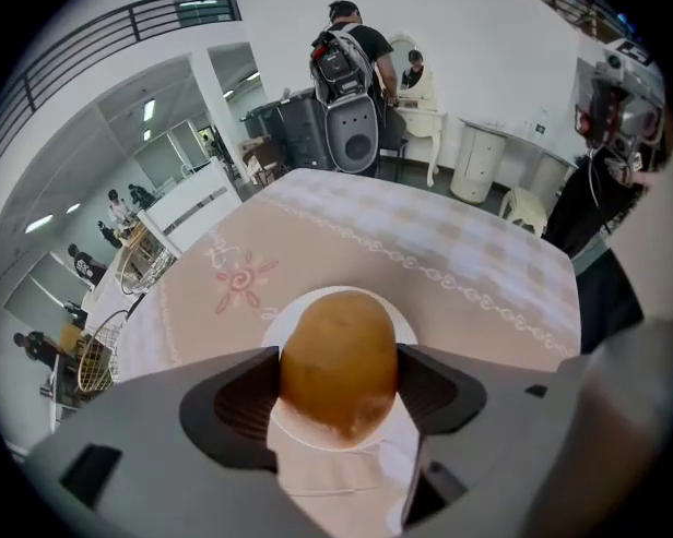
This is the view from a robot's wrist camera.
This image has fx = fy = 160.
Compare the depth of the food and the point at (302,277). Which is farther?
The point at (302,277)

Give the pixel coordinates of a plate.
(410,332)

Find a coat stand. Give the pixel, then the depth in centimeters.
I can't tell, because I don't see any coat stand.

